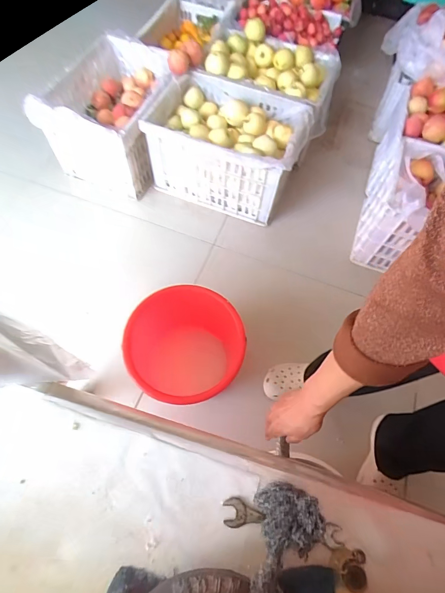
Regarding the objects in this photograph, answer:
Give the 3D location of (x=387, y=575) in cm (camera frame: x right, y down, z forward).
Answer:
(21.3, 36.0, 43.1)

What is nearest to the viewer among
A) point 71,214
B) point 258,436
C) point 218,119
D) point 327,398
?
point 327,398

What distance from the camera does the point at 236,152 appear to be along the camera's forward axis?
104.8cm

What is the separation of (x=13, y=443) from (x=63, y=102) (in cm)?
112.3

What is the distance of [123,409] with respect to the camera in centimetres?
53.2

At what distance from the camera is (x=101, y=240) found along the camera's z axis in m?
1.31

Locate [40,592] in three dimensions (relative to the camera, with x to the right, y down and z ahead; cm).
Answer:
(-22.7, 37.0, 41.7)

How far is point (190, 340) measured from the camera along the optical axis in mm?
1028

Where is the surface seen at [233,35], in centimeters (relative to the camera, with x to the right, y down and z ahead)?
(4.3, -98.7, 126.2)

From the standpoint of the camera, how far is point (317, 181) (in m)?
1.41

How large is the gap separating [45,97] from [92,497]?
1214mm

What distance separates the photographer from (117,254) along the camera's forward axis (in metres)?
1.36

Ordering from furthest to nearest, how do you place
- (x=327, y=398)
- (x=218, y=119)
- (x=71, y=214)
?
(x=71, y=214)
(x=218, y=119)
(x=327, y=398)

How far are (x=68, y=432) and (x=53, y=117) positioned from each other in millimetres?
1030

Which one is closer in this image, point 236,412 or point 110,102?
point 236,412

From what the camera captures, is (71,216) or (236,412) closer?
(236,412)

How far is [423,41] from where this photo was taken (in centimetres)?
126.4

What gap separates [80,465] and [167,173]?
1035 mm

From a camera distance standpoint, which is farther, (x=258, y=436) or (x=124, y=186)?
(x=124, y=186)

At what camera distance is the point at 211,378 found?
3.547 feet

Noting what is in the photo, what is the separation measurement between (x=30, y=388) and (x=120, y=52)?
128.6 centimetres

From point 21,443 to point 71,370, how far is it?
0.392 ft

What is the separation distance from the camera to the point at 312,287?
124.4cm
